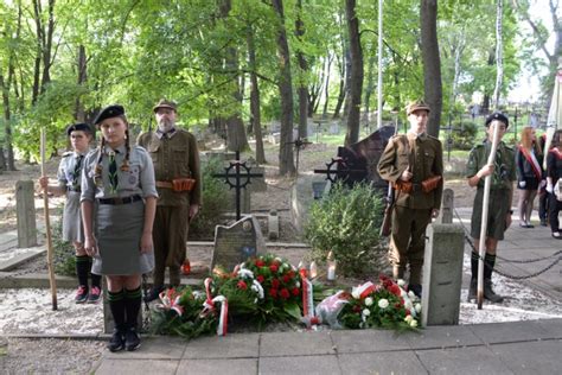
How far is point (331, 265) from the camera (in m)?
5.504
